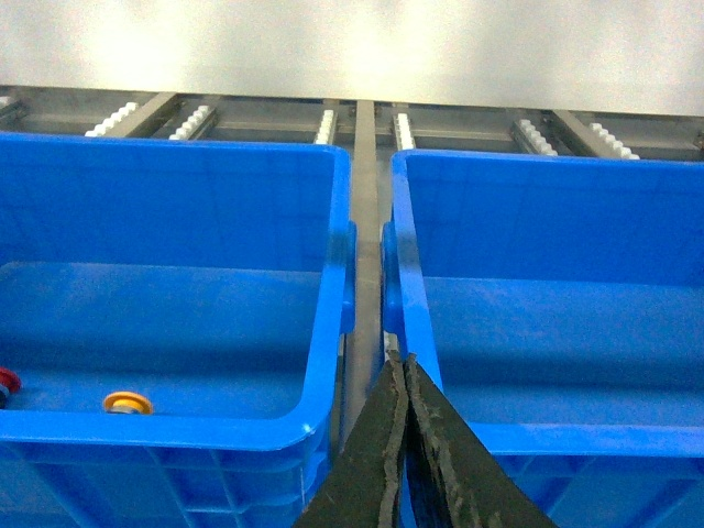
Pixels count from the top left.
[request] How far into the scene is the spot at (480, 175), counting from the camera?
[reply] 44.9 centimetres
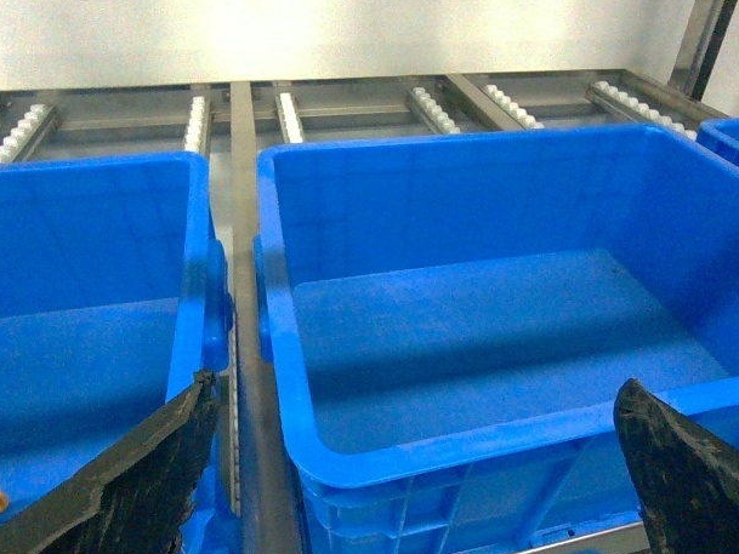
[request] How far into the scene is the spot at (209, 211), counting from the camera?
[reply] 36.6 centimetres
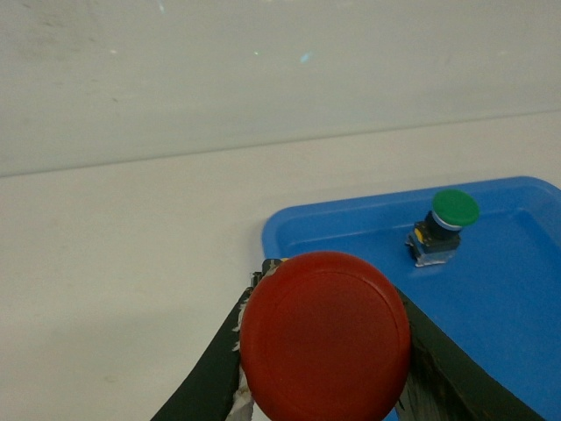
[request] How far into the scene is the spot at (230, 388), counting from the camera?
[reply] 6.3 centimetres
